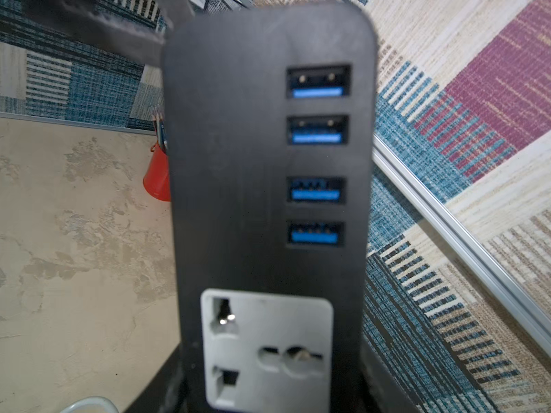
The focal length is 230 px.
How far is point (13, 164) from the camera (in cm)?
40.8
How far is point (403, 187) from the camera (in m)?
0.39
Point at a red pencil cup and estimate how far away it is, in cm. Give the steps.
Pixel: (156, 178)
Edge pixels: (153, 145), (157, 198)
Size in the image = sqrt((157 - 153)^2 + (198 - 145)^2) = 53 px
Real size ≈ 11.2 cm
Distance = focal length * real size / size in the image = 230 * 11.2 / 53 = 48.6 cm
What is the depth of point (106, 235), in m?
0.43
